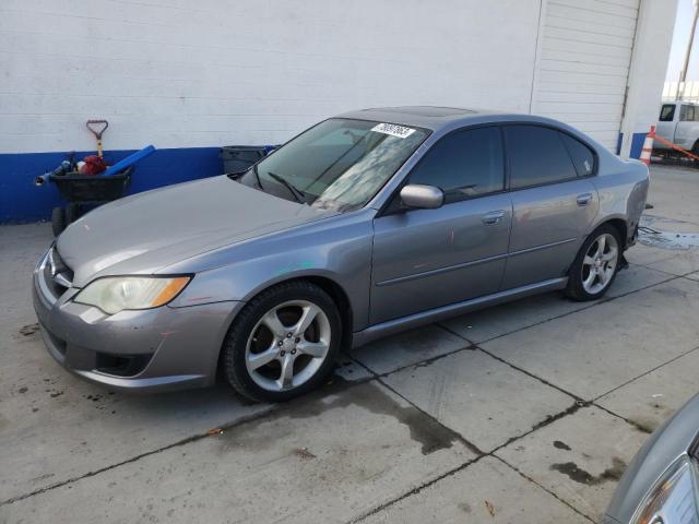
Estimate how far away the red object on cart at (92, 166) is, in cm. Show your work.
Edge pixels: (78, 168), (106, 168)
Real size ≈ 29.5 cm
Apparent size = 106 - 78 = 28 px
Focal length ≈ 580 px
Distance = focal length · real size / apparent size = 580 · 29.5 / 28 = 611.1 cm
